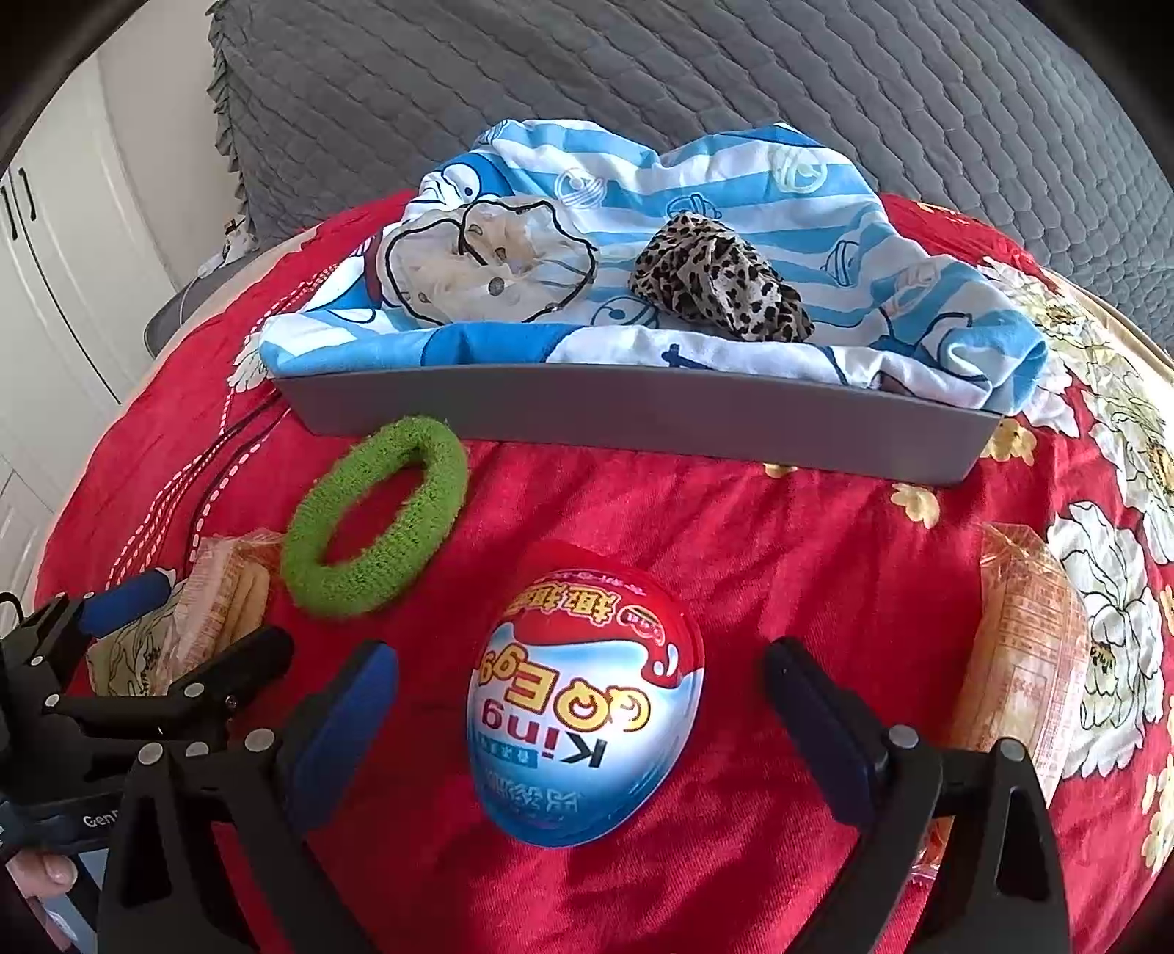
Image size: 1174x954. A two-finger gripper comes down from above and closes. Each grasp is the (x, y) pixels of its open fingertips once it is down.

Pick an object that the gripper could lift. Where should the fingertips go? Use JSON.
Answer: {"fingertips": [[454, 677], [745, 653]]}

